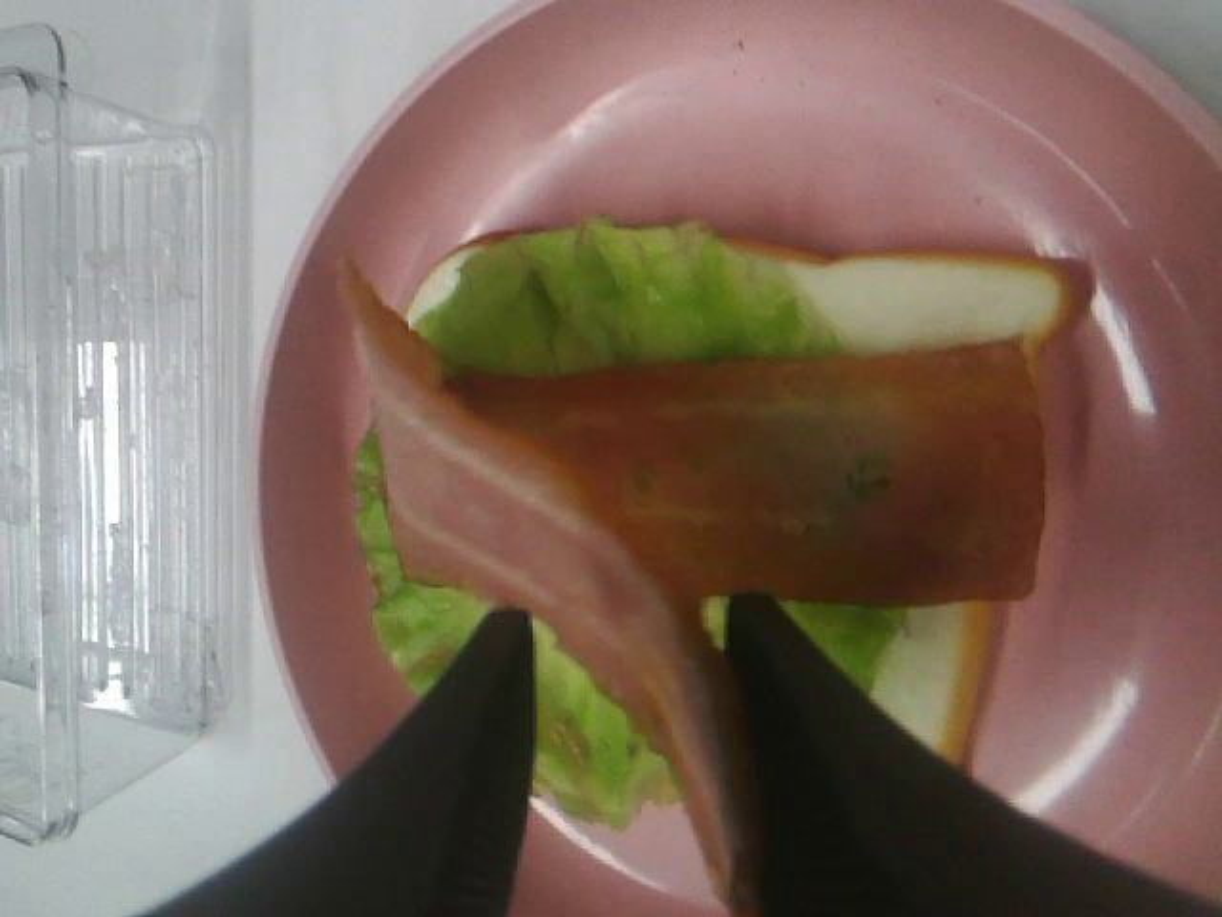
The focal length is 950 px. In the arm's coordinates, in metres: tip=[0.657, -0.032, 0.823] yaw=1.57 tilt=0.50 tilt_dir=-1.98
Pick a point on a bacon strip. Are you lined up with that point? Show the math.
Bacon strip: pixel (833, 478)
Where the gripper would land: (738, 558)
Offset right in the picture ≈ 0.016 m
Offset up in the picture ≈ 0.016 m
Picture right, in the arm's axes = (cos(yaw), sin(yaw)) = (cos(1.57), sin(1.57)) = (0.001, 1.000)
Picture up, in the arm's axes = (-sin(yaw), cos(yaw)) = (-1.000, 0.001)
Move = offset right × picture right + offset up × picture up = 0.016 × (0.001, 1.000) + 0.016 × (-1.000, 0.001) = (-0.016, 0.016) m
New position = tip + move = (0.657, -0.032) + (-0.016, 0.016) = (0.641, -0.016) m
Distance to move = √((-0.016)² + 0.016²) = 0.023 m
Lined up (within 0.02 m)? 0.023 ≥ 0.02, so no
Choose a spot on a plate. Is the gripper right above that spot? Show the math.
Plate: pixel (829, 125)
Where the gripper would land: (738, 558)
Offset right in the picture ≈ 0.005 m
Offset up in the picture ≈ 0.076 m
Picture right, in the arm's axes = (cos(yaw), sin(yaw)) = (cos(1.57), sin(1.57)) = (0.001, 1.000)
Picture up, in the arm's axes = (-sin(yaw), cos(yaw)) = (-1.000, 0.001)
Move = offset right × picture right + offset up × picture up = 0.005 × (0.001, 1.000) + 0.076 × (-1.000, 0.001) = (-0.076, 0.005) m
New position = tip + move = (0.657, -0.032) + (-0.076, 0.005) = (0.581, -0.027) m
Distance to move = √((-0.076)² + 0.005²) = 0.076 m
Lined up (within 0.02 m)? 0.076 ≥ 0.02, so no
